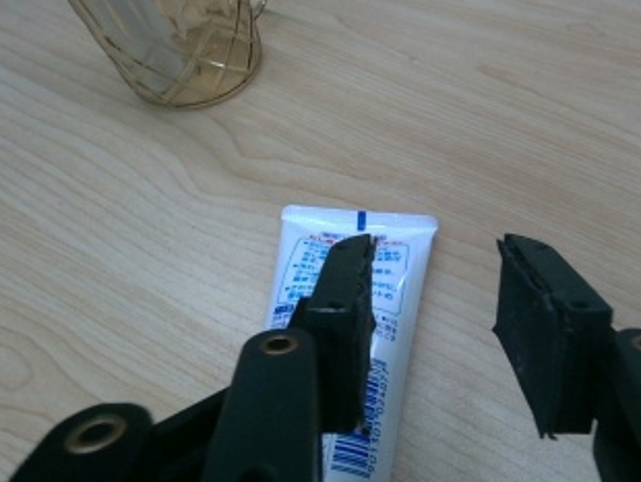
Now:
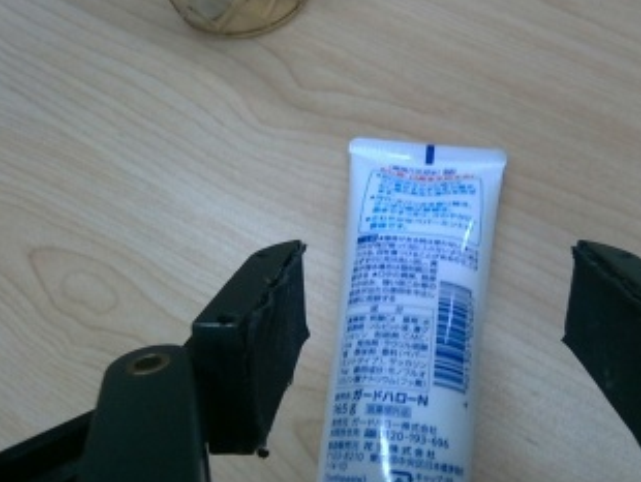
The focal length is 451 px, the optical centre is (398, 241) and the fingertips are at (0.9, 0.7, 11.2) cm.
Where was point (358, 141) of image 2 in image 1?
[291, 208]
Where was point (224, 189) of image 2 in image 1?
[156, 257]
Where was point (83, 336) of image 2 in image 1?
out of view
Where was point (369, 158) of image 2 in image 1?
[300, 225]
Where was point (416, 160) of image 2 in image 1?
[348, 226]
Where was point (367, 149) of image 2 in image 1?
[298, 217]
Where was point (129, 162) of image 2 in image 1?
[65, 231]
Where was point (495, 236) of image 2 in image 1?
[422, 303]
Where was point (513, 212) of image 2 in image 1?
[445, 277]
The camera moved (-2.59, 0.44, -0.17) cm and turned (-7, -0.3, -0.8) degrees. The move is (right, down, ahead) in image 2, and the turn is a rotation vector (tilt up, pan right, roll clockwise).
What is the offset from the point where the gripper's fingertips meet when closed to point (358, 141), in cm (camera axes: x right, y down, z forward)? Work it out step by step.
Match in image 1: (291, 208)
Lens distortion: small
Corrected for the turn = (291, 208) rotated by (7, 0.3, 0.8) degrees = (293, 150)
Parallax in x = 293 − 358 = -65 px
Pixels from centre = 293 − 398 = -105 px
Depth = (focal length × move right − pixels from centre × move ahead) ÷ parallax = (451 × (-2.59) − (-105) × (-0.17)) ÷ (-65) = (-1168.09 − 17.85) ÷ (-65) = -1185.94 ÷ (-65) = 18.2 cm
Right of the camera = (x − centre x) × depth ÷ focal length = (358 − 398) × 18.2 ÷ 451 = -1.6 cm
Down from the camera = (y − centre y) × depth ÷ focal length = (141 − 241) × 18.2 ÷ 451 = -4.0 cm
From the fingertips = (right, down, depth) − fingertips = (-1.6, -4.0, 18.2) − (0.9, 0.7, 11.2) = (-2.5, -4.7, 7.0) cm
Between the fingers? no
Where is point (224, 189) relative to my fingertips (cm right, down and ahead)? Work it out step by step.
Match in image 1: (156, 257)
Lens distortion: small
Corrected for the turn = (156, 257) rotated by (7, 0.3, 0.8) degrees = (158, 198)
Parallax in x = 158 − 224 = -66 px
Pixels from centre = 158 − 398 = -240 px
Depth = (focal length × move right − pixels from centre × move ahead) ÷ parallax = (451 × (-2.59) − (-240) × (-0.17)) ÷ (-66) = (-1168.09 − 40.8) ÷ (-66) = -1208.89 ÷ (-66) = 18.3 cm
Right of the camera = (x − centre x) × depth ÷ focal length = (224 − 398) × 18.3 ÷ 451 = -7.1 cm
Down from the camera = (y − centre y) × depth ÷ focal length = (189 − 241) × 18.3 ÷ 451 = -2.1 cm
From the fingertips = (right, down, depth) − fingertips = (-7.1, -2.1, 18.3) − (0.9, 0.7, 11.2) = (-8.0, -2.8, 7.1) cm
Between the fingers? no
